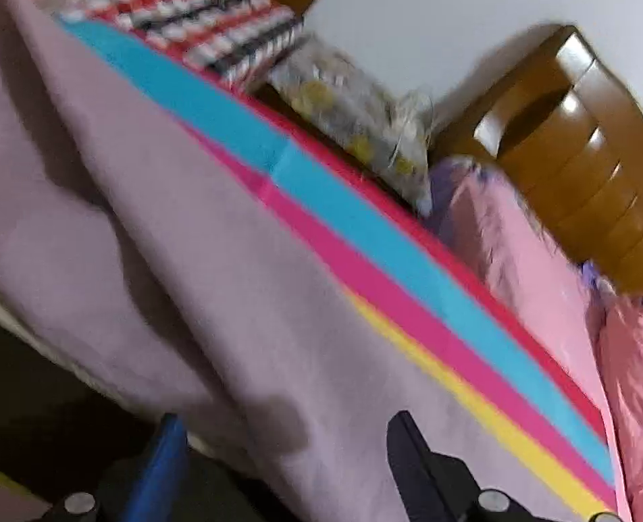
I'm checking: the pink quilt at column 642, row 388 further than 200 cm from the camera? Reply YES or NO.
NO
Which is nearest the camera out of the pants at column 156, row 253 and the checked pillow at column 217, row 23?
the pants
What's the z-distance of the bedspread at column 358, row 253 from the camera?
27.6 cm
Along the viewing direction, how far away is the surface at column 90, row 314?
13.1 cm
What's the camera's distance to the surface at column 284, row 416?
13.9 cm
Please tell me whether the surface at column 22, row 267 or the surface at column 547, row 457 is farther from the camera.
the surface at column 547, row 457
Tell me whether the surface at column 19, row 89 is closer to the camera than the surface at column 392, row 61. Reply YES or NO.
YES
